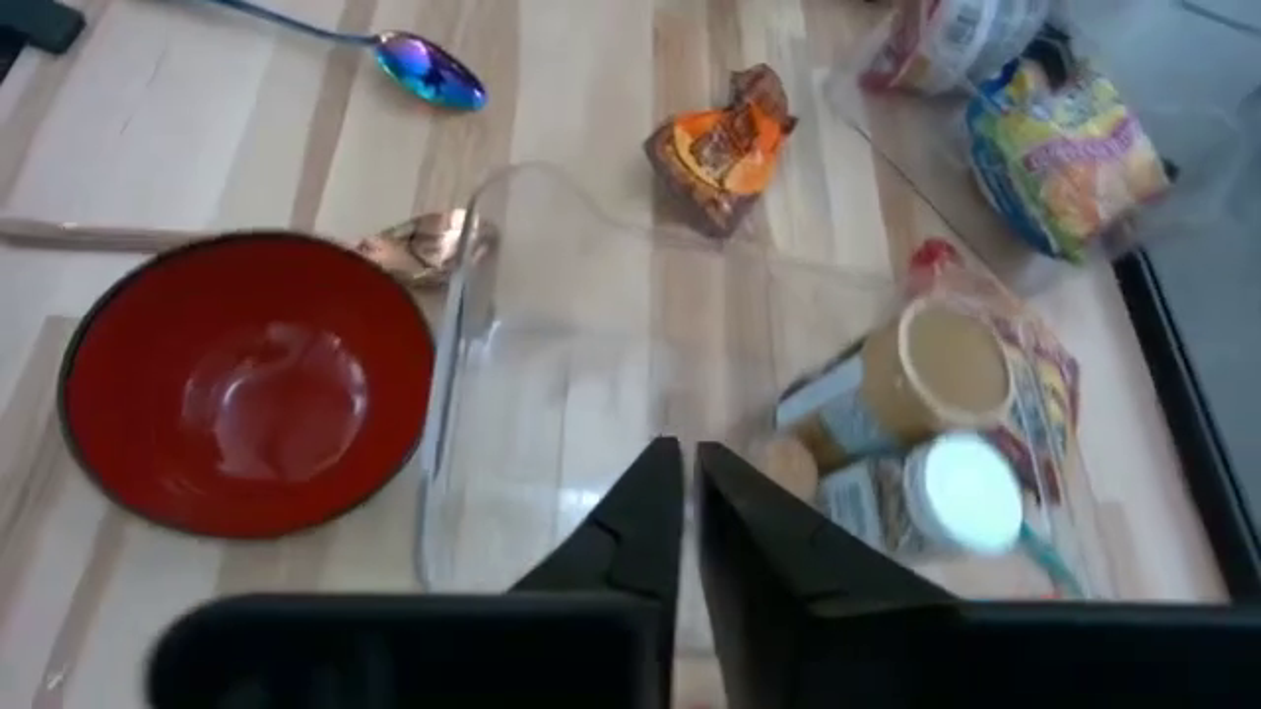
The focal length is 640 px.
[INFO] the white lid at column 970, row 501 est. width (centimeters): 4.7
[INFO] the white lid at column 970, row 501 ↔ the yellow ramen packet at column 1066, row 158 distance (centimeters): 30.8
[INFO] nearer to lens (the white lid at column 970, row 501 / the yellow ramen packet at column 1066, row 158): white lid
